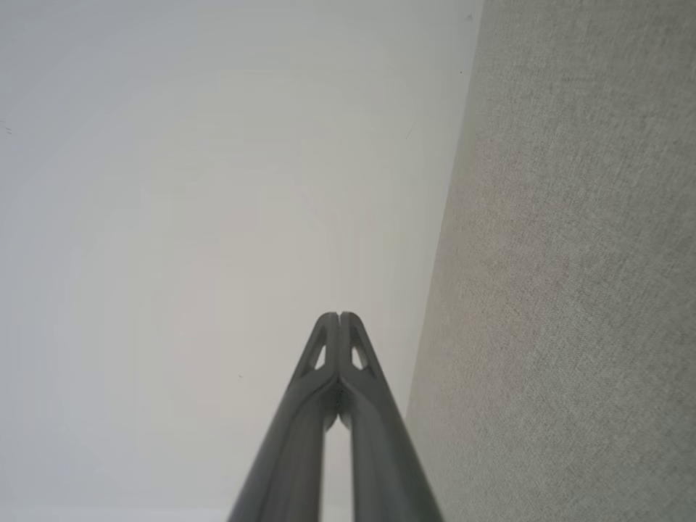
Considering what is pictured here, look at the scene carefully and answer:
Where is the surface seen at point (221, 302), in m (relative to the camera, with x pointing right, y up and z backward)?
(-0.227, -0.075, -0.638)

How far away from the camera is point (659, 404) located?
0.139m

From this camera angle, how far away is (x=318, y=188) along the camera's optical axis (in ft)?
1.860

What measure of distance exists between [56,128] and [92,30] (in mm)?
147

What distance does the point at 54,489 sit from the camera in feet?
2.683

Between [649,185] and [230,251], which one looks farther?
[230,251]

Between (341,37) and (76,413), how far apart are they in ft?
2.831

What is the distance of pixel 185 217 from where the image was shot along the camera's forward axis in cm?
56.4

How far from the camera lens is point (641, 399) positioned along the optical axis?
14.7 centimetres

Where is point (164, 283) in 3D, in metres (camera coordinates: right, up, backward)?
(-0.317, -0.038, -0.609)

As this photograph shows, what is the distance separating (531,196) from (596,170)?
0.052 meters

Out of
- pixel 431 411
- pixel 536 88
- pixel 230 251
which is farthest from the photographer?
pixel 230 251

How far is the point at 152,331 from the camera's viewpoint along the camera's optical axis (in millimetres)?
649

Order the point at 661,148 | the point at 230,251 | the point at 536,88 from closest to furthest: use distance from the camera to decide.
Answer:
the point at 661,148, the point at 536,88, the point at 230,251

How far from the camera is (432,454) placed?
413mm

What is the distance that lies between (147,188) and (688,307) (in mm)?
607

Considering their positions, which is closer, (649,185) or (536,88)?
(649,185)

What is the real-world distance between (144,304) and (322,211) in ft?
1.171

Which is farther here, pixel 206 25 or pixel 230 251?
pixel 230 251

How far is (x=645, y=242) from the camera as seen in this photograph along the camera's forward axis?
0.146 meters

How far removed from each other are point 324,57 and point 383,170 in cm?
17.9

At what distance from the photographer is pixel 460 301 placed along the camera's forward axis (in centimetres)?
33.1

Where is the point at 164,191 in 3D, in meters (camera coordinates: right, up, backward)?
(-0.284, 0.108, -0.543)
